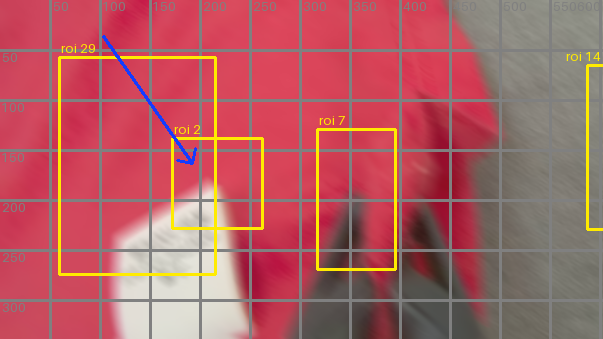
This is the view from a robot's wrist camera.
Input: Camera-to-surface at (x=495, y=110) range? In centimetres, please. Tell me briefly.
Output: Roughly 16.0 cm from the viewpoint.
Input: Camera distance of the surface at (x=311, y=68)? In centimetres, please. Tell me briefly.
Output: About 18.3 cm.
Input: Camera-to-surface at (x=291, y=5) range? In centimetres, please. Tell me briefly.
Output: About 19.6 cm.
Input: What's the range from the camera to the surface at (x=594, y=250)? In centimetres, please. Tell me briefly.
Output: Close to 13.9 cm.
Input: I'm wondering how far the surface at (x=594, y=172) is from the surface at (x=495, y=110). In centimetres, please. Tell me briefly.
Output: About 3.3 cm apart.
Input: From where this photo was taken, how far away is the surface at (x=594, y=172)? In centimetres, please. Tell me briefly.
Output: Somewhere near 14.4 cm.
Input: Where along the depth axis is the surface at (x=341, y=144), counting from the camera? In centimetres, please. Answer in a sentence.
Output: The camera is 16.6 cm from the surface at (x=341, y=144).
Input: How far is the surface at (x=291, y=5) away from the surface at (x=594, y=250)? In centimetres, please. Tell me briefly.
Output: Around 12.4 cm.
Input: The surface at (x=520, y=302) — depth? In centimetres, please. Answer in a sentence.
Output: The surface at (x=520, y=302) sits about 14.5 cm away.
